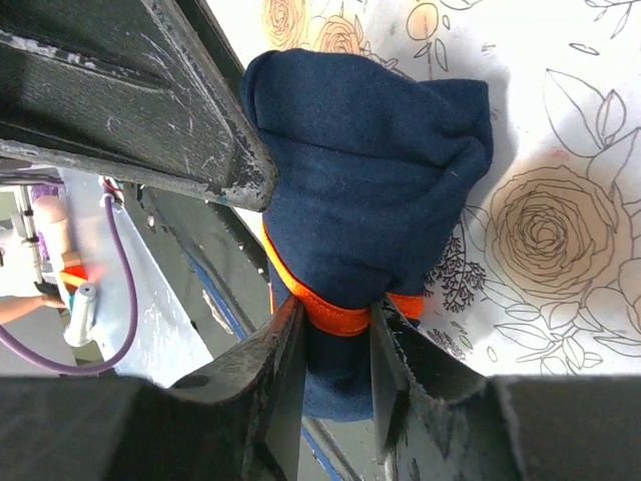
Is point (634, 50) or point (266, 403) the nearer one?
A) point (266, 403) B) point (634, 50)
A) point (266, 403)
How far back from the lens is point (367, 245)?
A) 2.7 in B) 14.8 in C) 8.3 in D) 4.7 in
D) 4.7 in
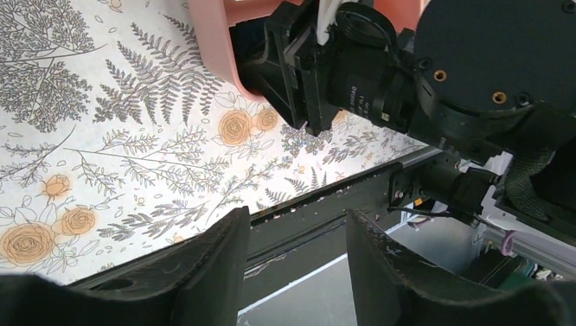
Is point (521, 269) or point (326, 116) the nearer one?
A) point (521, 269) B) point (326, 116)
B) point (326, 116)
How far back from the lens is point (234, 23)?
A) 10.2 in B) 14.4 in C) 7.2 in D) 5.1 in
B) 14.4 in
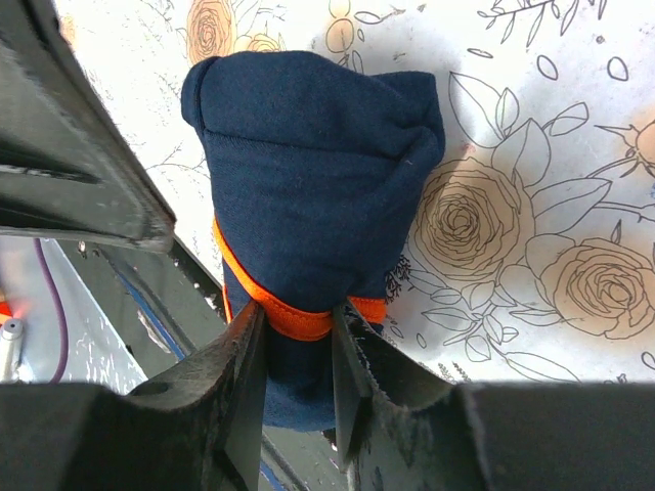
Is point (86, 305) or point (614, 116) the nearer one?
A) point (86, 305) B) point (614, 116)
B) point (614, 116)
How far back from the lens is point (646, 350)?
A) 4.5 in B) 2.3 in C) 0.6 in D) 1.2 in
A) 4.5 in
